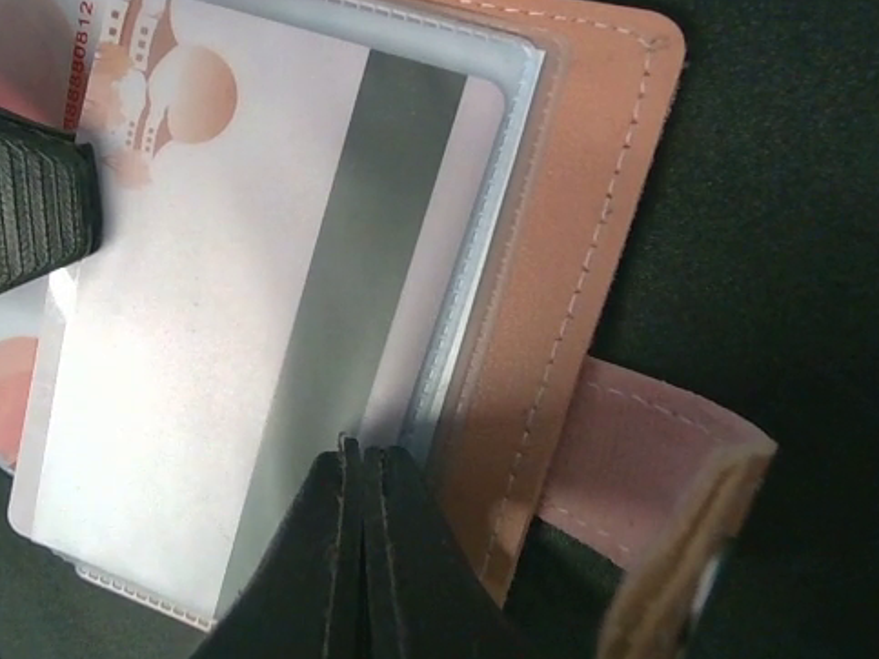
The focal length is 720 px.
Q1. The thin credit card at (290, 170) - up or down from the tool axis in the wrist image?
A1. up

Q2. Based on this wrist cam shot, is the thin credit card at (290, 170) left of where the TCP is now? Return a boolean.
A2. true

